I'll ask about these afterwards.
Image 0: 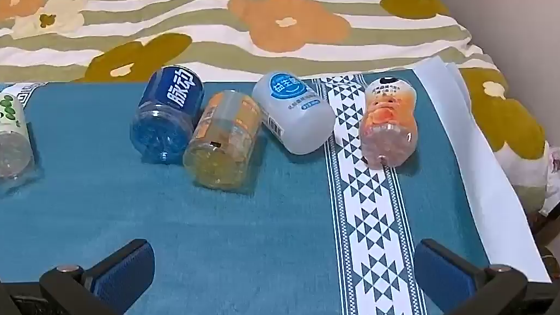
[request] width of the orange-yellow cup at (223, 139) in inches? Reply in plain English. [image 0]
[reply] Somewhere near 2.3 inches.
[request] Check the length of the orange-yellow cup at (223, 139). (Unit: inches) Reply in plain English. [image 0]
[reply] 3.8 inches.
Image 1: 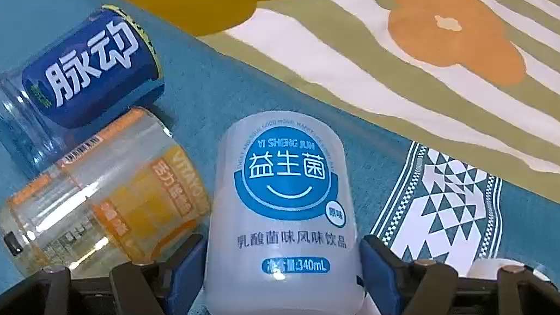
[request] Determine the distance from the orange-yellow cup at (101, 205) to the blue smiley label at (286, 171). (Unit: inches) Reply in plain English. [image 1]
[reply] Looks like 2.7 inches.
